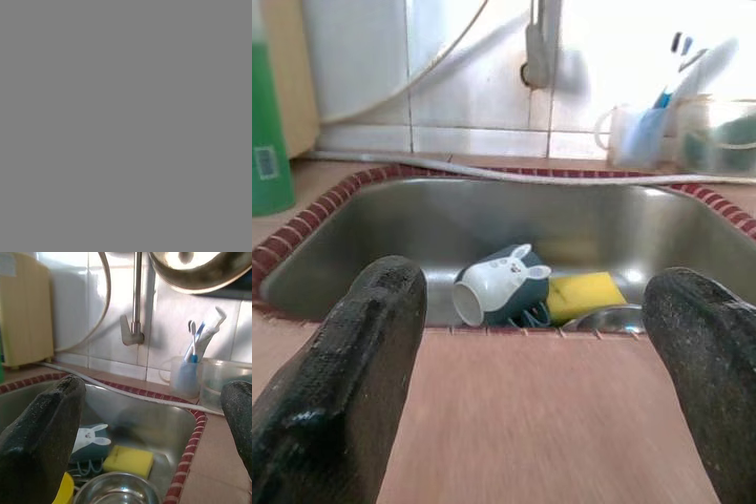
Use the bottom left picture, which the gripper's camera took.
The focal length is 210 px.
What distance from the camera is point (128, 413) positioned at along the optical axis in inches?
19.65

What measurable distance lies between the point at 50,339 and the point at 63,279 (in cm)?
17.9

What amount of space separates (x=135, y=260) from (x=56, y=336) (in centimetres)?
34.3

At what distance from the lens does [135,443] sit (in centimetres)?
50.7

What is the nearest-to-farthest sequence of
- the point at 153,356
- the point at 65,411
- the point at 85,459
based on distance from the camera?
the point at 65,411, the point at 85,459, the point at 153,356

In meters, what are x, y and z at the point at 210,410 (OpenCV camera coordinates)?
(0.155, 0.059, 0.382)

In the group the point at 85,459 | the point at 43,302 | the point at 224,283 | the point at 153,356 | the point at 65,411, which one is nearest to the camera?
the point at 65,411

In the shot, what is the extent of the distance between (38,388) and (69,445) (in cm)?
49.5

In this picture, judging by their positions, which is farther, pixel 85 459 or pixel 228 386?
pixel 85 459

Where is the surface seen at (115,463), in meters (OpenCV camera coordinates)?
(-0.022, 0.183, 0.454)

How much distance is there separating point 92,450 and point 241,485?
306mm

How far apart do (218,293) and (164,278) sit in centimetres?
12.0

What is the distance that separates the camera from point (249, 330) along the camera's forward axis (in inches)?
16.47

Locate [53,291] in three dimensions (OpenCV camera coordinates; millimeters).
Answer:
(-218, -262, 639)

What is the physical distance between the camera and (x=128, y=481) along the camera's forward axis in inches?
16.06

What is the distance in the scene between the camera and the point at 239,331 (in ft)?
1.40

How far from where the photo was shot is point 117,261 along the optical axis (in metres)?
0.52

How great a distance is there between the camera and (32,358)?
59.0 centimetres

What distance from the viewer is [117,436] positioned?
52.7 cm

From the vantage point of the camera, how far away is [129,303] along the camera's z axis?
531mm

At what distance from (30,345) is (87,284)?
0.23 m

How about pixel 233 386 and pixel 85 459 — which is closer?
pixel 233 386

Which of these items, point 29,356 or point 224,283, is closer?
point 224,283
